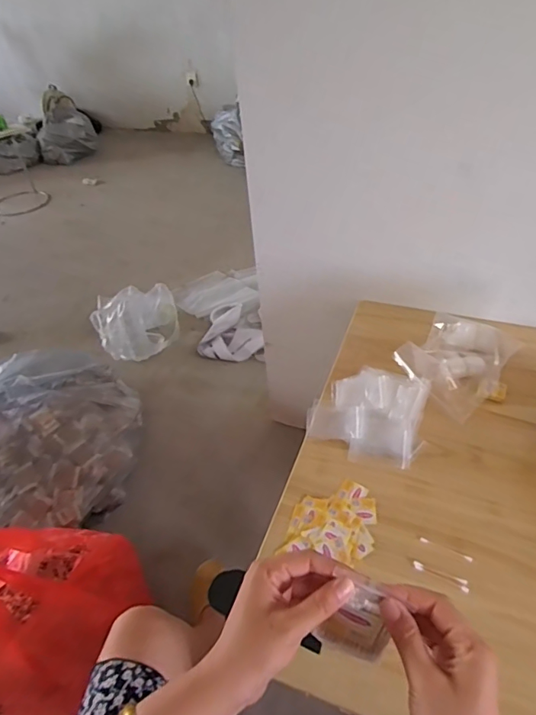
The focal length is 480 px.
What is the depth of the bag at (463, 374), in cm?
96.5
